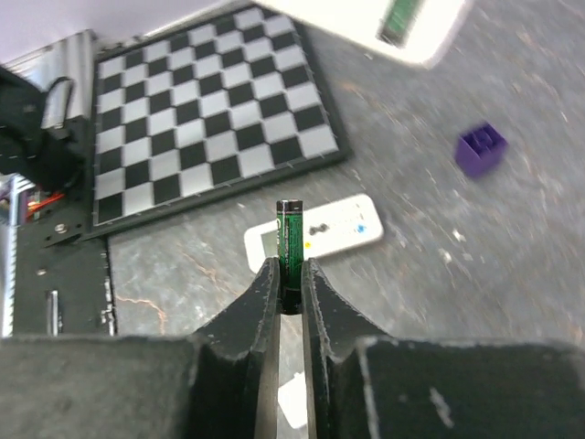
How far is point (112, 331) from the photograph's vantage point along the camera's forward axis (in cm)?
40.4

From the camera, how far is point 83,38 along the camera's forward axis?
0.66 m

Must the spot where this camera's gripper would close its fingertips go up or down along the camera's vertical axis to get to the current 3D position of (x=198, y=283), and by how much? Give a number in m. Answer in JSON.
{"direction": "down", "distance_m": 0.048}

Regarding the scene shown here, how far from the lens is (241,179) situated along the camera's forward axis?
43.3 centimetres

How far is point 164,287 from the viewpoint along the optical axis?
1.364 ft

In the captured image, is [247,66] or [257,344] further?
[247,66]

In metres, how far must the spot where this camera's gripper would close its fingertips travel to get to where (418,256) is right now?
0.25

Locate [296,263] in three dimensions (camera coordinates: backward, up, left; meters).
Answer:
(-0.144, -0.016, -0.002)

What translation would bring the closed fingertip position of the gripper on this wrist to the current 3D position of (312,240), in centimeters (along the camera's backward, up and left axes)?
(-22.9, -0.2, -1.9)

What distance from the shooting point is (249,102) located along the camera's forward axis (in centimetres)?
48.3

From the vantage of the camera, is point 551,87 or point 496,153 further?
point 551,87

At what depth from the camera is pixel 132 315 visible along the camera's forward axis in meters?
0.41

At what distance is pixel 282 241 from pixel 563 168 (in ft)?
1.19

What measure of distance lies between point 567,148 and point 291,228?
1.236 feet

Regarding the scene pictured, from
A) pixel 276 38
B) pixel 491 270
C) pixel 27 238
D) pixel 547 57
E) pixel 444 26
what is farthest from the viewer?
pixel 276 38

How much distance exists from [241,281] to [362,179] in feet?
0.54

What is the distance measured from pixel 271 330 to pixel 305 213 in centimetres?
30.0

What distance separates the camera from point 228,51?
0.54 m

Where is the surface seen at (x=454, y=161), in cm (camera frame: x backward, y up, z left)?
(-41.0, 6.1, -16.9)

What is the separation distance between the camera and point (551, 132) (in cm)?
40.1

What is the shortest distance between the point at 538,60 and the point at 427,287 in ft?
1.00

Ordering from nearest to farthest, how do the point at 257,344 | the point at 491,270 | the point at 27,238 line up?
the point at 257,344 → the point at 491,270 → the point at 27,238

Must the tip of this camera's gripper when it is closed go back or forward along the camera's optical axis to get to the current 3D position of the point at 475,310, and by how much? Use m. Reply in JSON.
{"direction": "forward", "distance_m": 0.190}

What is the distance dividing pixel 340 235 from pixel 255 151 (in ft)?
0.48

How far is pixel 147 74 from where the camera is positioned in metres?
0.55

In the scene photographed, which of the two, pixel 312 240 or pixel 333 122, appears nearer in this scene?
pixel 312 240

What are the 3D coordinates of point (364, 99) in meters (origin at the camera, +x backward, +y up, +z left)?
(-0.475, 0.145, -0.087)
